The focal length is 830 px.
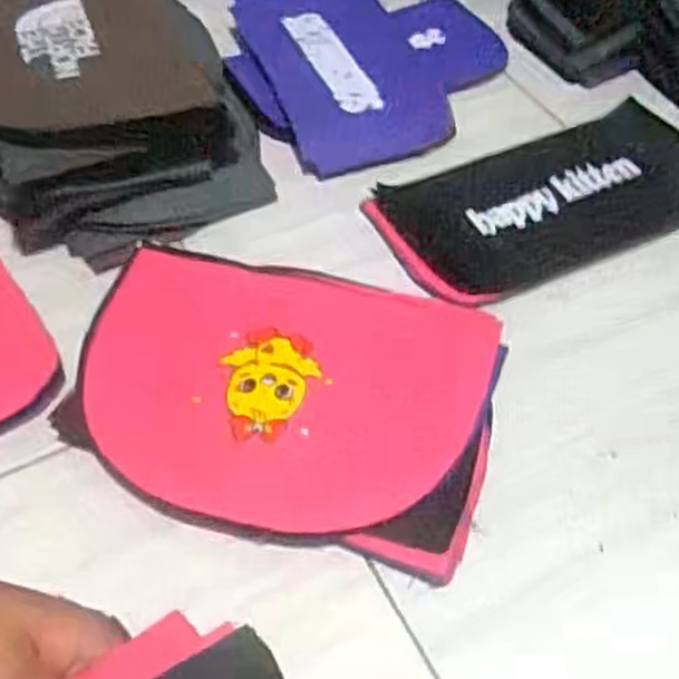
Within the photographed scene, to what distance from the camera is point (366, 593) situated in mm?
532

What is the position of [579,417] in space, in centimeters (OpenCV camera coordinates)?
(17.4, 5.7, 61.0)

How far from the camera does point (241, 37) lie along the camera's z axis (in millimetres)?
942

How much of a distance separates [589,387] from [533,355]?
4.7 cm

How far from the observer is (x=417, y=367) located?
23.02 inches

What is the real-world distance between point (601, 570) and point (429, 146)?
1.444 feet

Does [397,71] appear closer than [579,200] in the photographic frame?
No

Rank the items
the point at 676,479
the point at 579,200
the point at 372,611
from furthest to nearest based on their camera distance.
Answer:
the point at 579,200 > the point at 676,479 > the point at 372,611

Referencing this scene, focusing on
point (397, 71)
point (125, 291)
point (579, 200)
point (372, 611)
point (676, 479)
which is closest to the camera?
point (372, 611)

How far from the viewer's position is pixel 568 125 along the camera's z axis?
83.2 cm

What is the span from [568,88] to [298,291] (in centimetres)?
42.4

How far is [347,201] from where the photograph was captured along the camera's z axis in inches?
30.56

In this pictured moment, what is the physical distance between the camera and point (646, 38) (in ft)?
2.88

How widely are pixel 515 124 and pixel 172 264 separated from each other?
0.38 m

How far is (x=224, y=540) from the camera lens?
0.56 meters

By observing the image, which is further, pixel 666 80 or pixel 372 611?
pixel 666 80

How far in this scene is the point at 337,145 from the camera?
0.82m

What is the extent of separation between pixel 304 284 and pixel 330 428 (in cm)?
14.0

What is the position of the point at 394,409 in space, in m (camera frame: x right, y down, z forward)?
(0.037, 0.048, 0.564)

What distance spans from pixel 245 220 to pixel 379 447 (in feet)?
1.03

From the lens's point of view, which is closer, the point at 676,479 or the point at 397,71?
the point at 676,479

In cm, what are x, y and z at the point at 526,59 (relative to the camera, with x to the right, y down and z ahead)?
(20.3, -30.4, 90.8)

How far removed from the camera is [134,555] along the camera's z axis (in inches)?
21.90
